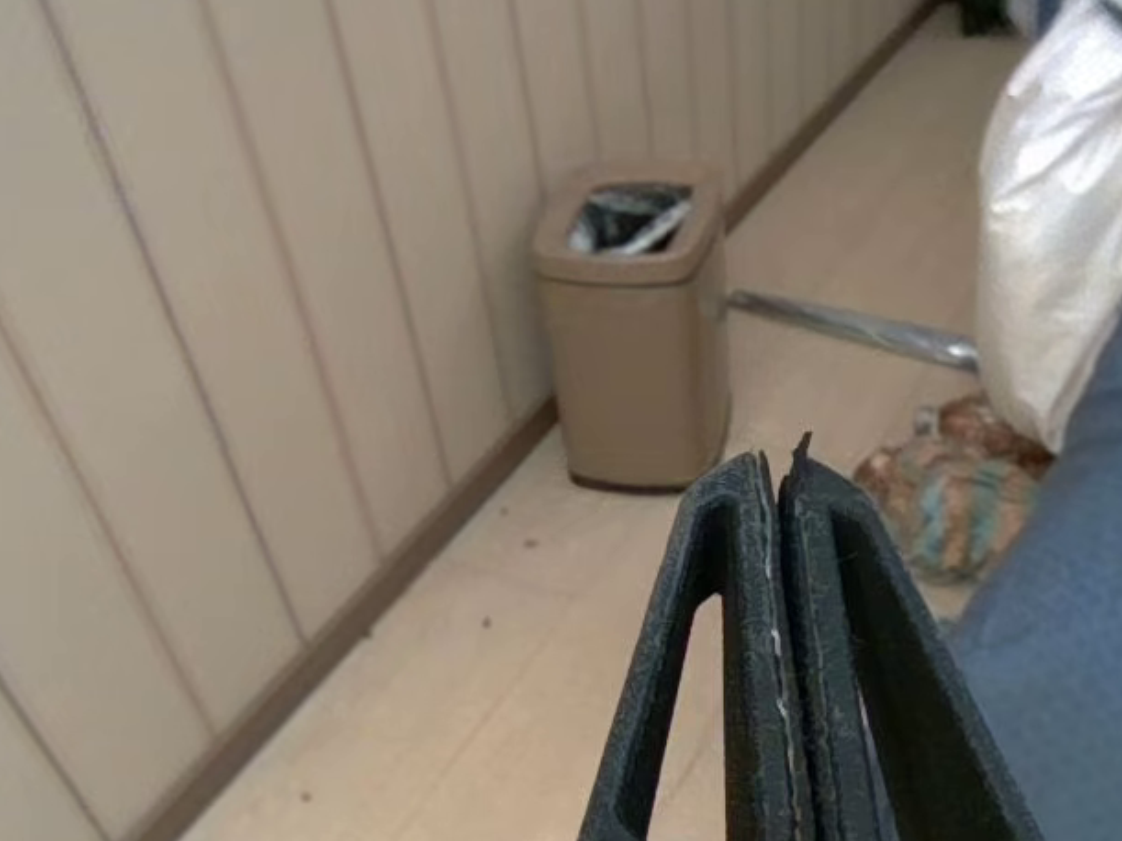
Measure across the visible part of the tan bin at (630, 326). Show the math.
Actual size ~ 33.8 cm
Edge pixels: (626, 162), (635, 491)
Size in the image = sqrt((635 - 626)**2 + (491 - 162)**2) = 329 px
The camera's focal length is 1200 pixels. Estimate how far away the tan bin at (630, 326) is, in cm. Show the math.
Depth = focal length * actual size / size in the image = 1200 * 33.8 / 329 = 123.3 cm
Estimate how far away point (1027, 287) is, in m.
0.986
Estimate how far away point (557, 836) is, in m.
0.987
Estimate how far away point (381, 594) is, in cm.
114.6
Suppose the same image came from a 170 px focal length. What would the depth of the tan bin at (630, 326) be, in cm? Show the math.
Depth = focal length * actual size / size in the image = 170 * 33.8 / 329 = 17.5 cm
